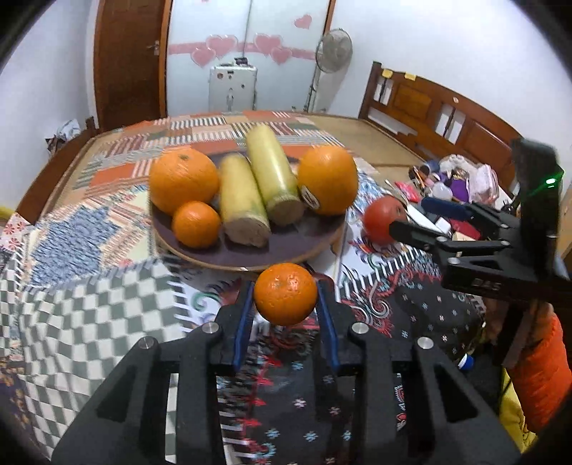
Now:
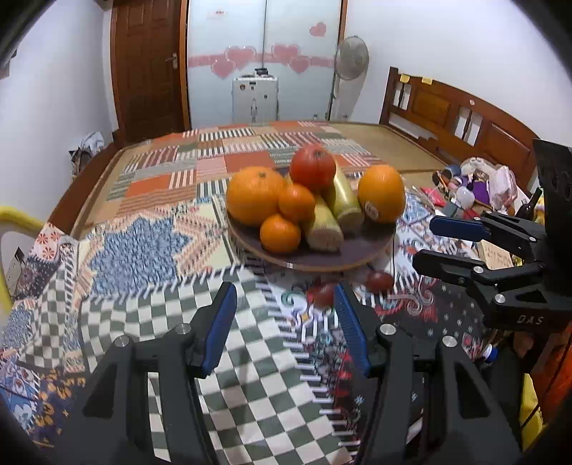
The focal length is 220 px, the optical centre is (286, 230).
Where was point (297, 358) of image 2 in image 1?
hidden
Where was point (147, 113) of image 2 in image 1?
[125, 100]
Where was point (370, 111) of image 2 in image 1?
[350, 105]
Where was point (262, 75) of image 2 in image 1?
[241, 64]
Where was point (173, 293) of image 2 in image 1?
[93, 286]
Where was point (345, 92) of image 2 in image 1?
[325, 85]
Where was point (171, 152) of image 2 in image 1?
[139, 140]
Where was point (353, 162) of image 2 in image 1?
hidden
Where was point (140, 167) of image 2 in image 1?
[108, 155]
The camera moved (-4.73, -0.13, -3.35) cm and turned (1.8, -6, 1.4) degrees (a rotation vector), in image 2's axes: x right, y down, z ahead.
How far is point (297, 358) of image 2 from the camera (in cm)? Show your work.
In image 1: hidden, so can't triangulate
Estimated depth: about 14.2 cm
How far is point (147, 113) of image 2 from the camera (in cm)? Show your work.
In image 1: (125, 100)
Lens distortion: too large to triangulate
Estimated depth: about 189.4 cm
